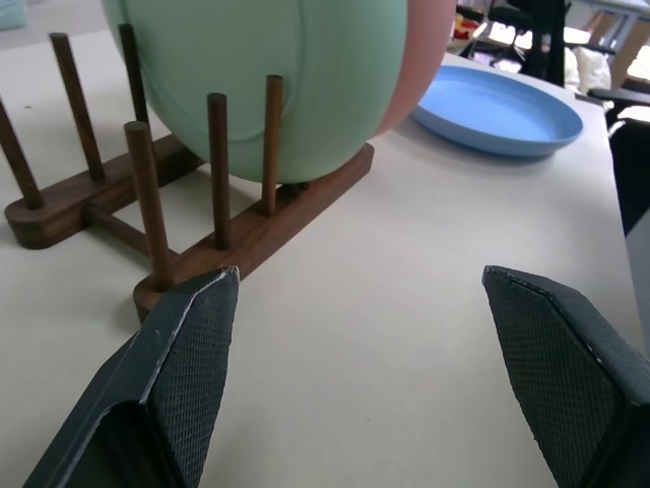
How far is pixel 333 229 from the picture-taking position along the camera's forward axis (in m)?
0.262

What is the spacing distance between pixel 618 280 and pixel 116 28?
0.339 meters

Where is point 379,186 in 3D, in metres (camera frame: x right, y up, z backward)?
(0.041, 0.045, -0.307)

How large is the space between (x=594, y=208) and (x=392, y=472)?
285 millimetres

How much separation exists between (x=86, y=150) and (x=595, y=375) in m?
0.245

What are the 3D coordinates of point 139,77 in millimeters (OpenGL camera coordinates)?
(-101, 92, -217)

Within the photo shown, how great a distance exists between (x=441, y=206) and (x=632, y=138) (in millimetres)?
827

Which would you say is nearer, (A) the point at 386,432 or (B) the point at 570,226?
(A) the point at 386,432

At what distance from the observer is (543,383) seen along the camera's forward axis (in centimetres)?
7.5

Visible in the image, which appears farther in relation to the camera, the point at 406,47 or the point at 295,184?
the point at 295,184

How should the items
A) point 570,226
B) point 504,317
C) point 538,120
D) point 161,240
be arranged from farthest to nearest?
point 538,120 → point 570,226 → point 161,240 → point 504,317

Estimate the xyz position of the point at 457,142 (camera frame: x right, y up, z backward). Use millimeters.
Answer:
(126, 98, -381)

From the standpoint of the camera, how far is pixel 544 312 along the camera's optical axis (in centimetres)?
7.5

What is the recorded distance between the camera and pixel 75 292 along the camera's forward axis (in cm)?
19.6

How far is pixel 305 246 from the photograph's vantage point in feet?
0.810

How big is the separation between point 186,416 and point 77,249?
0.618 ft

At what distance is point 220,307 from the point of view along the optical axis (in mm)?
91

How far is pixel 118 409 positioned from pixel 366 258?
19.8 cm

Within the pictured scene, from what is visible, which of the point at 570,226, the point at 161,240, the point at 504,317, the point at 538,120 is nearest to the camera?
the point at 504,317

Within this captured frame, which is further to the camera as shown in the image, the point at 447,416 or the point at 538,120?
the point at 538,120

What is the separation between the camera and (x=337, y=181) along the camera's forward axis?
0.897 ft

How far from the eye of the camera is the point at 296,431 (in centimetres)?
15.7

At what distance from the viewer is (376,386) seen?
0.178m
